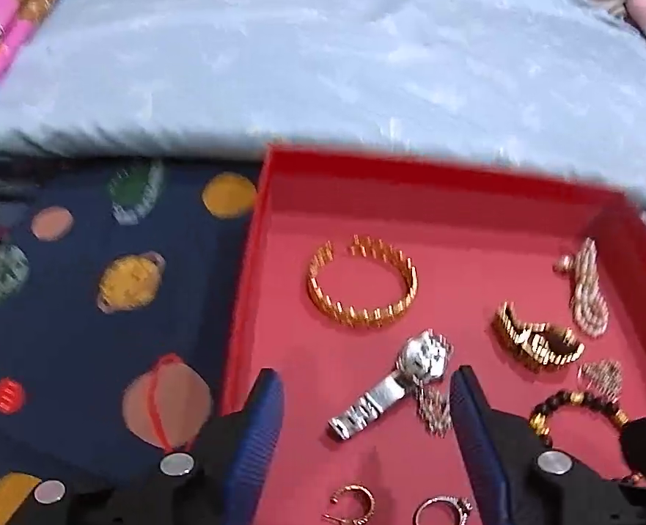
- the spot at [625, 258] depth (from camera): 25.3 centimeters
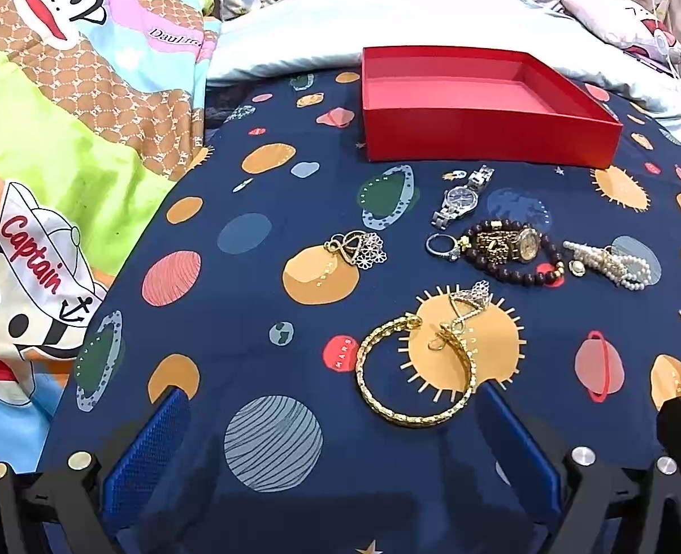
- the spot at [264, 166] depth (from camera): 30.5 centimeters
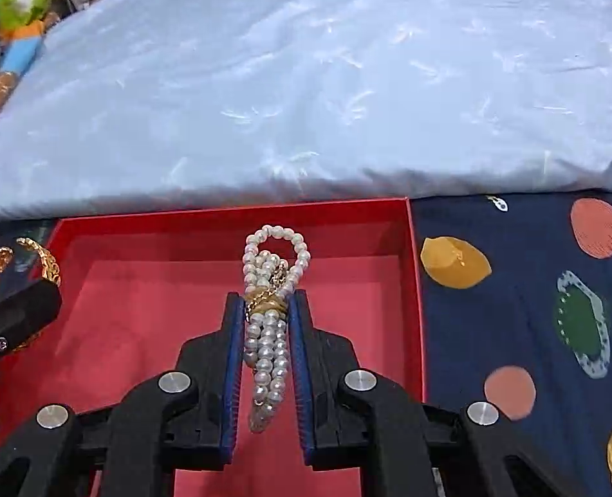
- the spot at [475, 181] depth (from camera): 24.7 centimeters
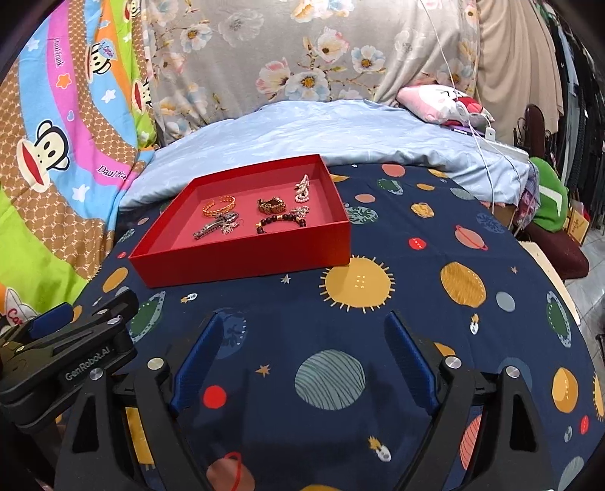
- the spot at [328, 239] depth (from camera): 21.0 centimeters
